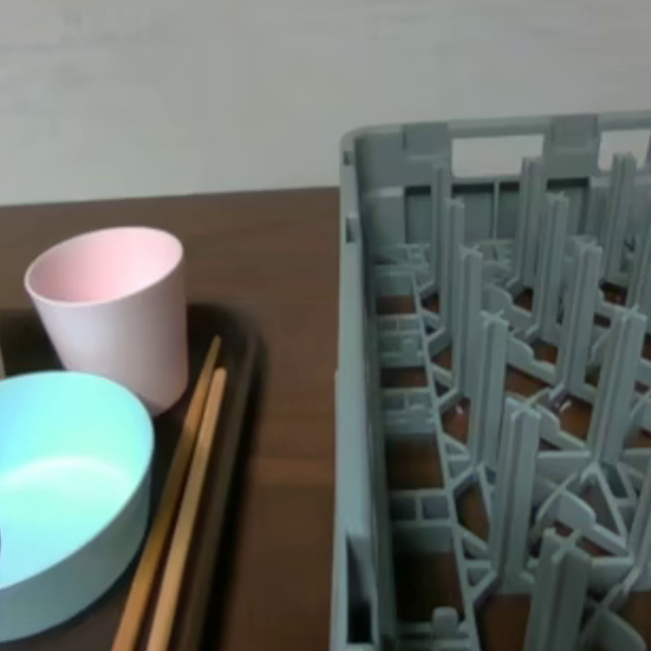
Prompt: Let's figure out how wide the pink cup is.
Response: 6.7 centimetres

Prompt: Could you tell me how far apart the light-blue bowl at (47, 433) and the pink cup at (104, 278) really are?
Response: It's about 8.8 centimetres.

